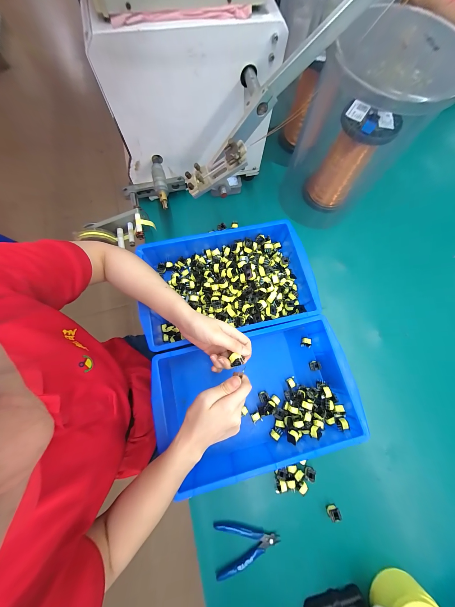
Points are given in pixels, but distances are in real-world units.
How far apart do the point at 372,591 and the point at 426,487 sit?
0.24 meters

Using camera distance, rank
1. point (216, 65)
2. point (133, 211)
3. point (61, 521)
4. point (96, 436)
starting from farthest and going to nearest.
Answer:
1. point (133, 211)
2. point (216, 65)
3. point (96, 436)
4. point (61, 521)

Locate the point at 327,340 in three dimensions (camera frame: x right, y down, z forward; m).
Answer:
(0.205, 0.075, 0.410)

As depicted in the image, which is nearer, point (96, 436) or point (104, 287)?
point (96, 436)

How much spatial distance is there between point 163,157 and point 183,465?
612 millimetres

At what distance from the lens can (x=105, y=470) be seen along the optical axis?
279 millimetres

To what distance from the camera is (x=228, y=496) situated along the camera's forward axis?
399 millimetres

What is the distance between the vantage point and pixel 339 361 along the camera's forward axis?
389 mm

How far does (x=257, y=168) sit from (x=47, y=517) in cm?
73.5

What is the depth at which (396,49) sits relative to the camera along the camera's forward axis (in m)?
0.32

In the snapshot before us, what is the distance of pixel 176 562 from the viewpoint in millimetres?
1318

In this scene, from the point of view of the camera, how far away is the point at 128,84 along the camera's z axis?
0.36 metres

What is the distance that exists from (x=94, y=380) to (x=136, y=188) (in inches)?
18.43

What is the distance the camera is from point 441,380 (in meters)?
0.56

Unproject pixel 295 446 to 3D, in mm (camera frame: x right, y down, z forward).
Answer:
(125, 264, 370)

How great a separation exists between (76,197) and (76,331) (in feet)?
5.75

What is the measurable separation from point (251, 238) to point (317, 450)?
1.457 ft

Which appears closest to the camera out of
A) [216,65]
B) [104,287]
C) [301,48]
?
[301,48]

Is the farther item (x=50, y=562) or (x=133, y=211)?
(x=133, y=211)

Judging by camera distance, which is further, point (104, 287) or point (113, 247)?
point (104, 287)

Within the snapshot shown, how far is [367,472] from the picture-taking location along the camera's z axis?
40.6 cm

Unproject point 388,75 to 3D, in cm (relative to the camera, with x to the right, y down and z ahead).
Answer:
(27.7, -39.3, 34.7)

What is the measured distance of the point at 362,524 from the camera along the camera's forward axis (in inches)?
14.64
